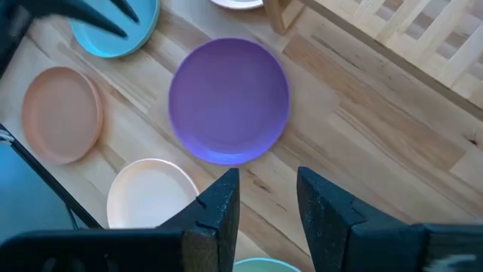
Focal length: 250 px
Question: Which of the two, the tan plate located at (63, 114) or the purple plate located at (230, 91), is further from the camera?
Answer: tan plate

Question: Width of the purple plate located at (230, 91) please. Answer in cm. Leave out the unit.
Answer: 19.6

